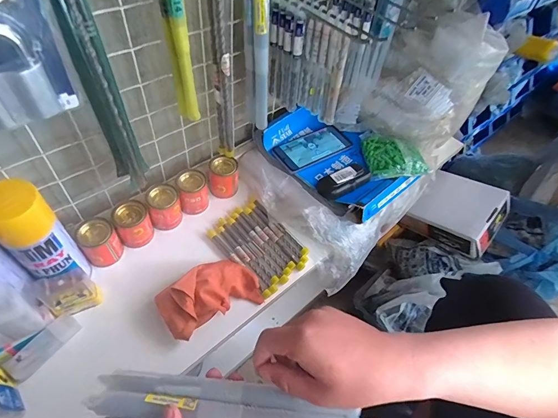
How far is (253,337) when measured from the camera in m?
0.845

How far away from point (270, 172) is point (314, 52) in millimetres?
229

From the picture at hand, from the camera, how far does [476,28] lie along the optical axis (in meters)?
0.647

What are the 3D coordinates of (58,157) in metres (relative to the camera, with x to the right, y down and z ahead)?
(-0.324, -0.076, 0.499)

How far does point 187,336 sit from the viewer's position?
19.50 inches

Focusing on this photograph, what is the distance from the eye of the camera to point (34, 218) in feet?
1.318

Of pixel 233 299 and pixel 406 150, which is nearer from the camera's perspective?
pixel 233 299

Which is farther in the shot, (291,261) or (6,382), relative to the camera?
(291,261)

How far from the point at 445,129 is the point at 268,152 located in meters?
0.359

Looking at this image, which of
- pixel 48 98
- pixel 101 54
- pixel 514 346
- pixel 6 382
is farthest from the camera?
pixel 6 382

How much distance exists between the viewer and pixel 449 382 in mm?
299

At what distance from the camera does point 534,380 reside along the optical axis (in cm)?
30.7

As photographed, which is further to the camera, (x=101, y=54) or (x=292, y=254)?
(x=292, y=254)

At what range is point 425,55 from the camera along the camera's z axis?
0.711 meters

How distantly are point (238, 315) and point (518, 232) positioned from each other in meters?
0.680

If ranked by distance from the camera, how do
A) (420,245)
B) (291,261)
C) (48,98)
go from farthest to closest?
(420,245), (291,261), (48,98)

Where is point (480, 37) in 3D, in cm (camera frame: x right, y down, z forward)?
(38.2, -32.7, 64.6)

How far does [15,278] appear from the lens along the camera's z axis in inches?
17.62

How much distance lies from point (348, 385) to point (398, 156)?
0.507m

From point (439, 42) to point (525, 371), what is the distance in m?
0.626

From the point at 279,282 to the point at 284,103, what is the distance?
13.00 inches

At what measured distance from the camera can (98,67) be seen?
38.4 centimetres

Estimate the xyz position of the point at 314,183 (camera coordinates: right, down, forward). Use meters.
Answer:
(0.069, -0.049, 0.660)
